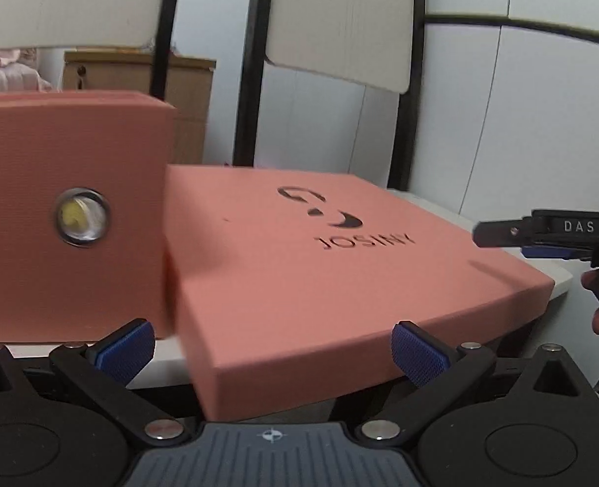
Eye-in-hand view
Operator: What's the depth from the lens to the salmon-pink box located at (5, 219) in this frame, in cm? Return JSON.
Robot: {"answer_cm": 11.8}
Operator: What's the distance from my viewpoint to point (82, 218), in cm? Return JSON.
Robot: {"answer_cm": 13.5}
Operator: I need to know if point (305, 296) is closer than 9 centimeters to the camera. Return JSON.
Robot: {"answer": false}
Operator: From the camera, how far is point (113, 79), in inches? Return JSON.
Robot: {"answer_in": 29.9}
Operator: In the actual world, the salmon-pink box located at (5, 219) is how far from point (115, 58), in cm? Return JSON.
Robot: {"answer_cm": 82.6}
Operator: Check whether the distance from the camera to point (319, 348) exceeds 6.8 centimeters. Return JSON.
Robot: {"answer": true}
